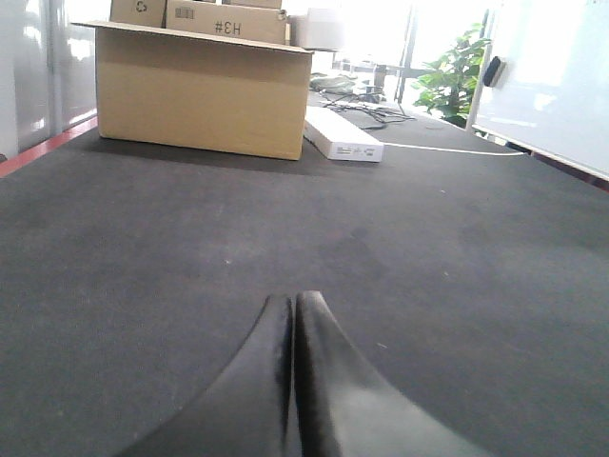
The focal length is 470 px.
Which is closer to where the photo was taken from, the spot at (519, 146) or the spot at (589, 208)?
The spot at (589, 208) is closer to the camera.
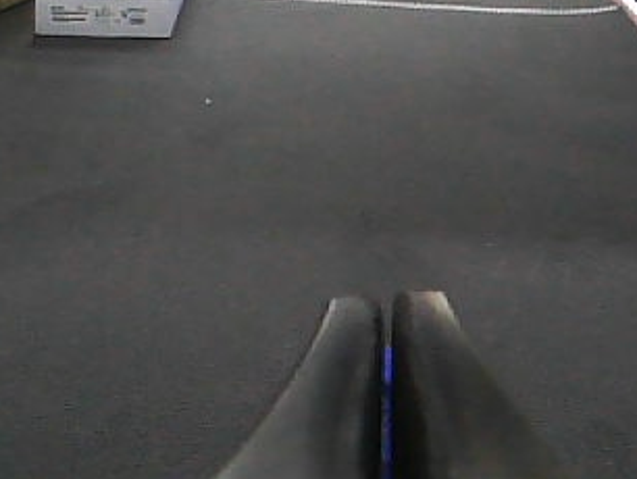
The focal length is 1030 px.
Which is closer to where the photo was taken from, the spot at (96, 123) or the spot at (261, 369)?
The spot at (261, 369) is closer to the camera.
